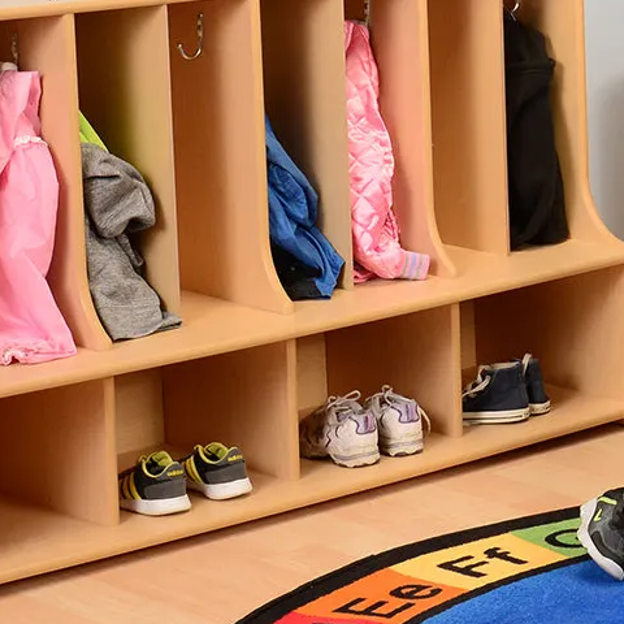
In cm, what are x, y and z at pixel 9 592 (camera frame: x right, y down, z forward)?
(-45, 42, 304)

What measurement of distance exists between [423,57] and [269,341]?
598 mm

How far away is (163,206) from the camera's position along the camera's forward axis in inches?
128

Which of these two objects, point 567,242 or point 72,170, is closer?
point 72,170

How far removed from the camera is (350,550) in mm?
3155

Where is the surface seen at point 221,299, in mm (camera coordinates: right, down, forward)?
(-155, -21, 3458)

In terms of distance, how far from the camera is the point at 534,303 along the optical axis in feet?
12.8

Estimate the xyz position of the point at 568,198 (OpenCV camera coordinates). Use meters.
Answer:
(0.49, -0.21, 3.79)

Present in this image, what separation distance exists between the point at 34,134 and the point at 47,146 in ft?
0.09

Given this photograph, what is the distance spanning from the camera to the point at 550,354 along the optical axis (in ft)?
12.8

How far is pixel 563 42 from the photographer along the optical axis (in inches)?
146

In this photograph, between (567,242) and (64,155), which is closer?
(64,155)

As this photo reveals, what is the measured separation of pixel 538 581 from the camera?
295cm

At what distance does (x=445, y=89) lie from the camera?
3.76 m

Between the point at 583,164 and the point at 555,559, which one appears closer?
the point at 555,559

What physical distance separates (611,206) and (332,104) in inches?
44.4

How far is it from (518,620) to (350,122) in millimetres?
1056

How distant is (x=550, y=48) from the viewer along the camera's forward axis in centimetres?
374

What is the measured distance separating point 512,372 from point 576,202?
0.37 m

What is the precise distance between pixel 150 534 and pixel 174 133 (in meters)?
0.72

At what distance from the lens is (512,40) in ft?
12.2
